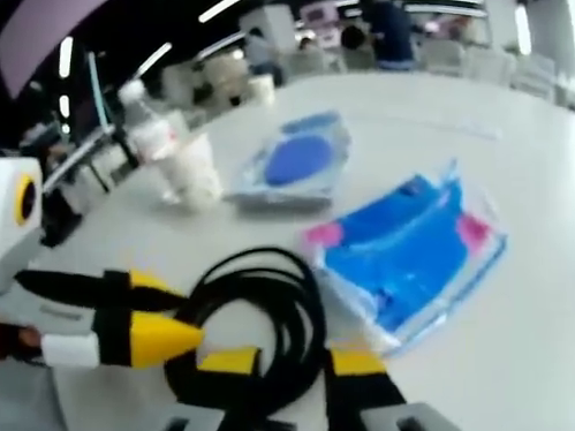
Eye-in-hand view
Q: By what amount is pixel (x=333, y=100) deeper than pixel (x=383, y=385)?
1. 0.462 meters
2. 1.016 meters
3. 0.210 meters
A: 1.
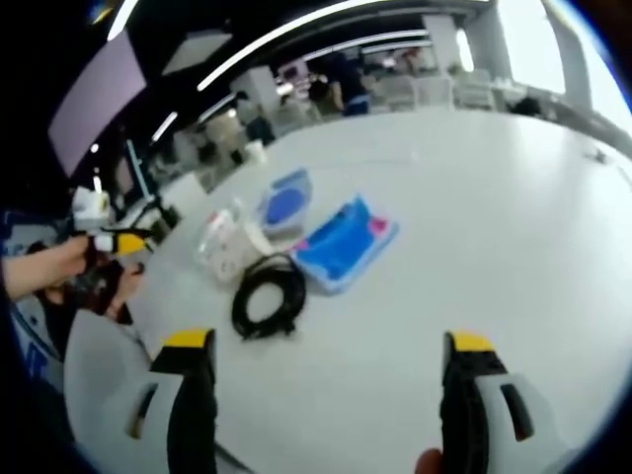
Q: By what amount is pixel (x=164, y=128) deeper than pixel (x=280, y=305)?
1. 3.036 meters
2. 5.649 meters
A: 1.
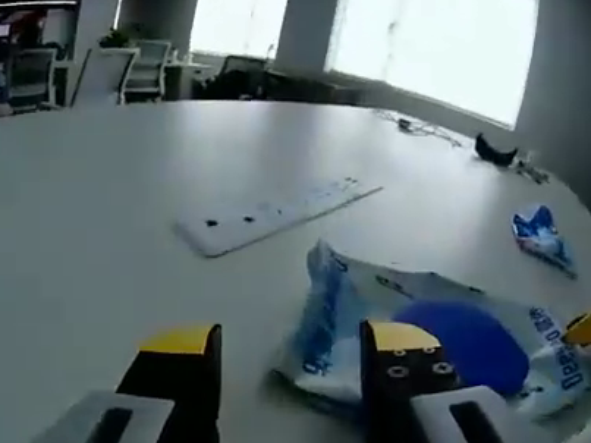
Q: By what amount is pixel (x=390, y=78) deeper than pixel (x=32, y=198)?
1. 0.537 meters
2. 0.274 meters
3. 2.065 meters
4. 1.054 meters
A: 3.
